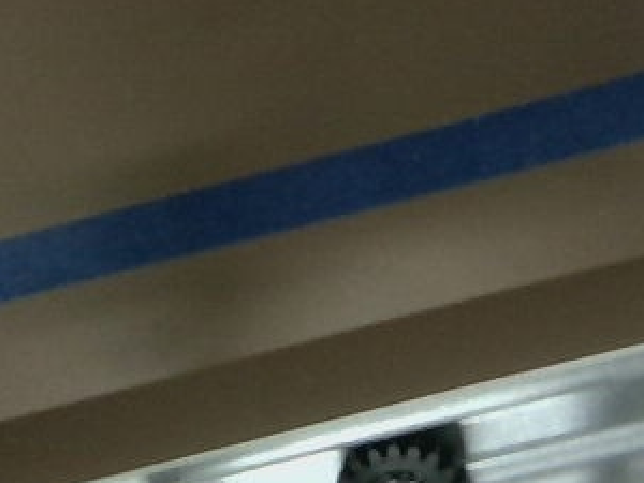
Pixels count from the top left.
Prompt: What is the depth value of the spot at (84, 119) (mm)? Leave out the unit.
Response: 158

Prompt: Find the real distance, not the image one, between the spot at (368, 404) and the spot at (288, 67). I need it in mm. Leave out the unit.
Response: 56

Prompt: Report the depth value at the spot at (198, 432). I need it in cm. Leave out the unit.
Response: 16.6

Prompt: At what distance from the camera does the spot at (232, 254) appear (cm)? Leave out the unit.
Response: 16.0

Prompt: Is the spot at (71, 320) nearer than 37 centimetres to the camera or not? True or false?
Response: true

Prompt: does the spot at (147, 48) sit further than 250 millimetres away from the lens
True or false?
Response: false

